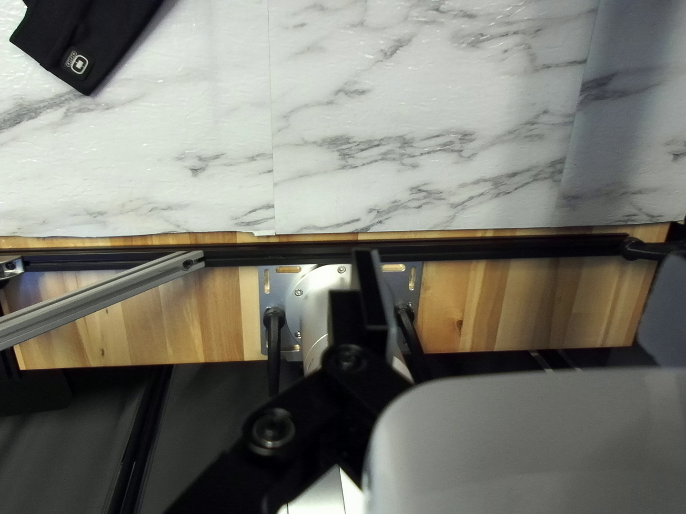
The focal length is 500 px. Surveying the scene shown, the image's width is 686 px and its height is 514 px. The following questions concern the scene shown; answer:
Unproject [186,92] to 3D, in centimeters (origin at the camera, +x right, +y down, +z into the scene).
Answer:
(-14.9, -15.6, 46.5)

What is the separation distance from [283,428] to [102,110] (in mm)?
461

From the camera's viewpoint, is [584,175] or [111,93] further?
[584,175]

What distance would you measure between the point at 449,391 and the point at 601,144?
0.55 m

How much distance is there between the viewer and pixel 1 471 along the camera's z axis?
806mm

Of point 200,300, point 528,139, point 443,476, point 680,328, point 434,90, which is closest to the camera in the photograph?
point 443,476

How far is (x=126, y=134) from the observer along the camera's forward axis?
47.4 centimetres

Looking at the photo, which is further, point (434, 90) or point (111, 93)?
point (434, 90)

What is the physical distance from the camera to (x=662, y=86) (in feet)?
1.73

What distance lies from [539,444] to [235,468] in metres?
0.05

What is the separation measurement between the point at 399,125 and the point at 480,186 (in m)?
0.11

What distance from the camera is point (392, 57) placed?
479 mm

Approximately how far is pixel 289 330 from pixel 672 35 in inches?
19.14

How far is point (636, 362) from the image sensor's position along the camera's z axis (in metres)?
0.69

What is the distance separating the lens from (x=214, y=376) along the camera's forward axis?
1.03 m

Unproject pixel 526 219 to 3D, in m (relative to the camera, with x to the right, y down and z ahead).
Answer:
(0.200, -0.042, 0.569)

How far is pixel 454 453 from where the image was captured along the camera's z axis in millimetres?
70

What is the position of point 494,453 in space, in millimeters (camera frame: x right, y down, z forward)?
(20, 27, 70)

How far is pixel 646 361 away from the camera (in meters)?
0.68

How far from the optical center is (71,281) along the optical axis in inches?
20.68

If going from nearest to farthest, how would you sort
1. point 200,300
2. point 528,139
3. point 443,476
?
point 443,476 → point 528,139 → point 200,300

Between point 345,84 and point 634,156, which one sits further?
point 634,156

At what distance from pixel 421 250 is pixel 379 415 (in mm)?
481
